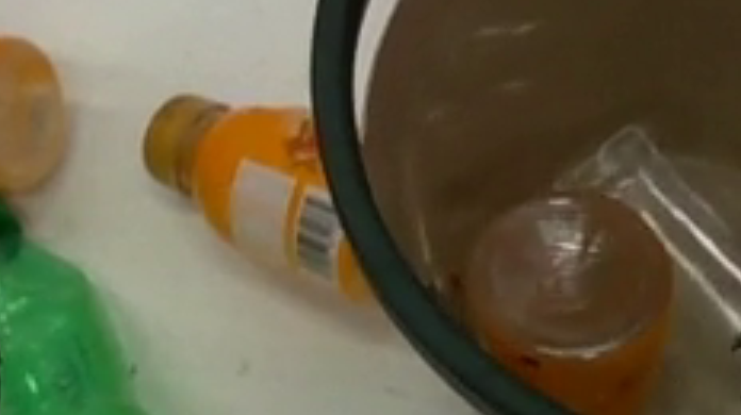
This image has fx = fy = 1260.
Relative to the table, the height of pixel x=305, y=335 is 0 mm.
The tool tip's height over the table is 343 mm.
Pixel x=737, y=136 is 55 mm above the table.
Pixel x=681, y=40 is 110 mm above the table.
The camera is 487 mm above the table.
